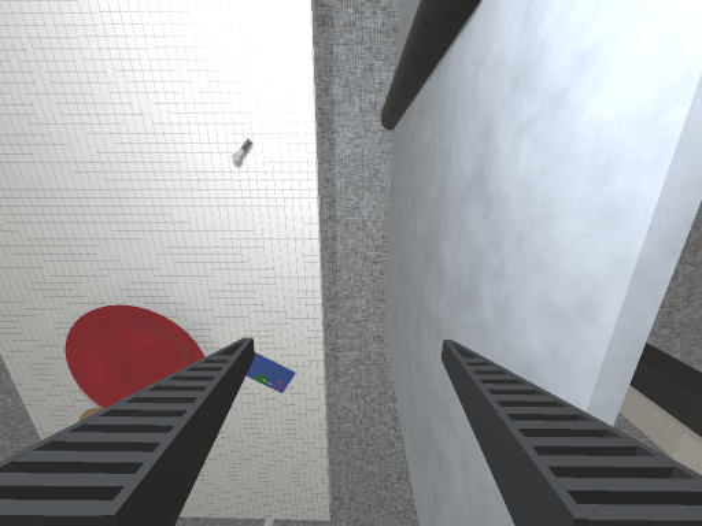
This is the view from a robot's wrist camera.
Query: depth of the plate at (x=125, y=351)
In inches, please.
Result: About 17.4 inches from the camera.
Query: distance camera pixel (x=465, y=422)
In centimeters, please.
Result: Its depth is about 33.1 centimeters.
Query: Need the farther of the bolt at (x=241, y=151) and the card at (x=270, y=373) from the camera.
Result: Looks like the card.
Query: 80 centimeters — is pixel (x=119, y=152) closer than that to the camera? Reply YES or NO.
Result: YES
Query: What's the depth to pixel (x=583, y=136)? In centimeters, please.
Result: About 16.1 centimeters from the camera.
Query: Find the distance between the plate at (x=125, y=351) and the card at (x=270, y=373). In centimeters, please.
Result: That's roughly 25.1 centimeters.
